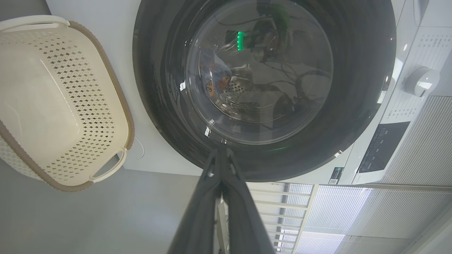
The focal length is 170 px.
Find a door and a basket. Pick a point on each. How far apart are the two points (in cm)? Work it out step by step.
Door: pixel (353, 106), depth ≈ 30.4 cm
Basket: pixel (57, 106), depth ≈ 38.5 cm
Gap in the image plane ≈ 63.0 cm
Depth gap = 38.5 - 30.4 = 8.1 cm
Distance = sqrt(gap in the image plane^2 + depth gap^2) = sqrt(63.0^2 + 8.1^2) = 63.5 cm
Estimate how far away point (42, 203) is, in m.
0.346
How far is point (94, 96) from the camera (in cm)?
40.4
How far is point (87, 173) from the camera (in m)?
0.347
